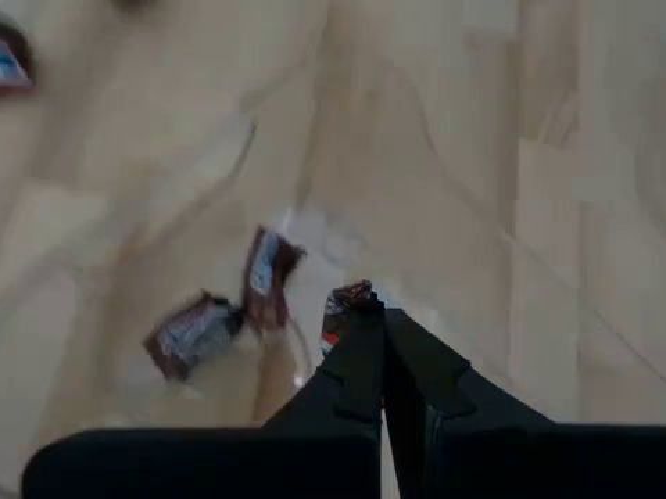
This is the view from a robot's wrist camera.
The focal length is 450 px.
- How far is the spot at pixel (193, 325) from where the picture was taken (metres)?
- I'd say 0.211 metres.
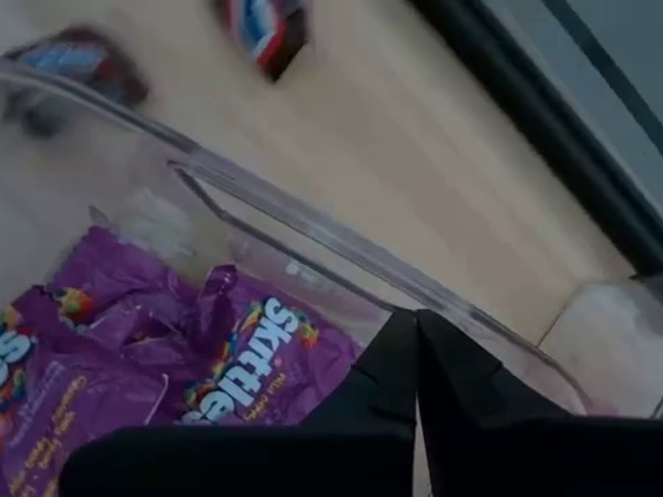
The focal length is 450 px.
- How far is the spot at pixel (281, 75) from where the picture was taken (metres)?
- I'd say 0.198 metres.
